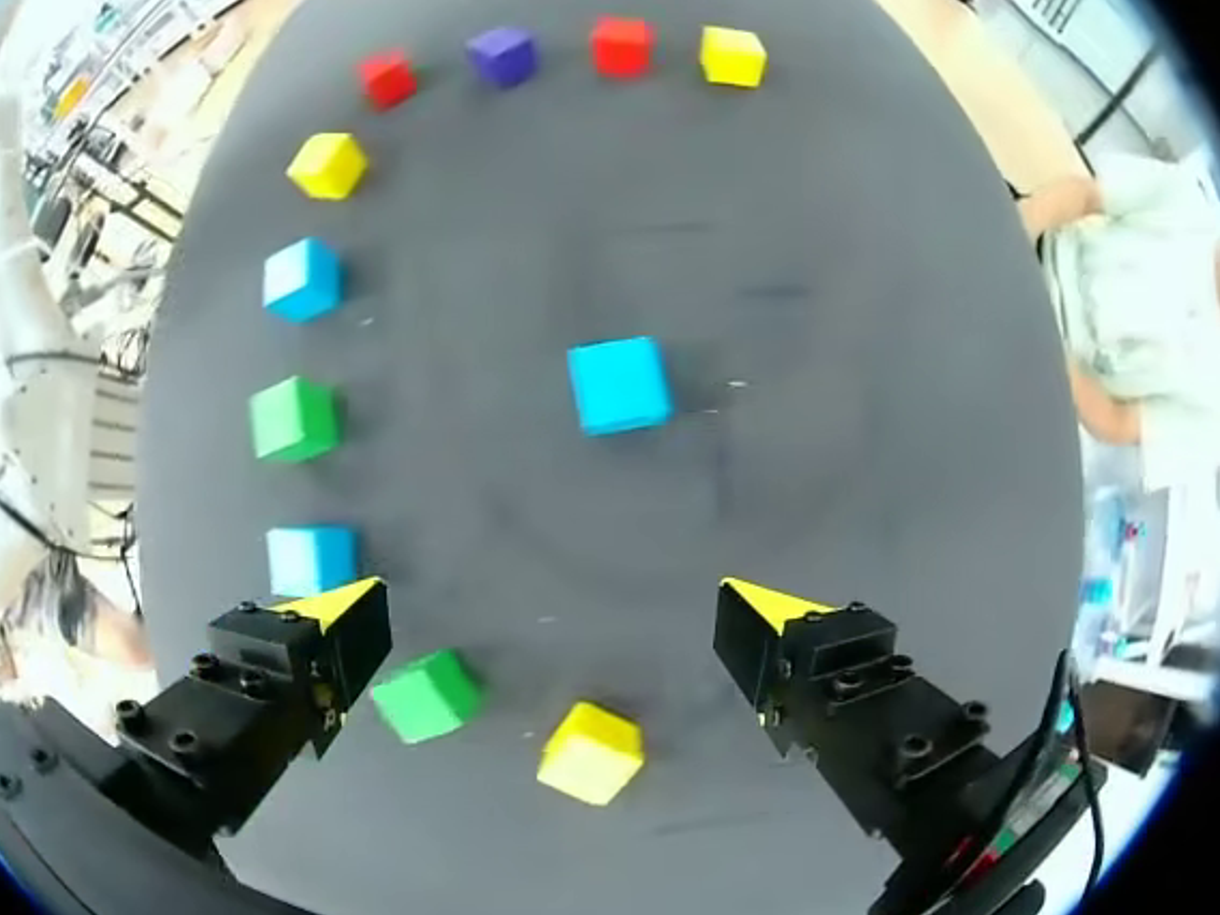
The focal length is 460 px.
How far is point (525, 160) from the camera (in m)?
0.216
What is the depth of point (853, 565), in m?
0.169
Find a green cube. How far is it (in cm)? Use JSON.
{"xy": [428, 699], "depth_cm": 15.0}
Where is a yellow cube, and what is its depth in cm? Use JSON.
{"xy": [733, 54], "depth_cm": 18.9}
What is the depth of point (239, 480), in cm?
20.6
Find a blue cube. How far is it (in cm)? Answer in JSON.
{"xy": [619, 376], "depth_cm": 16.3}
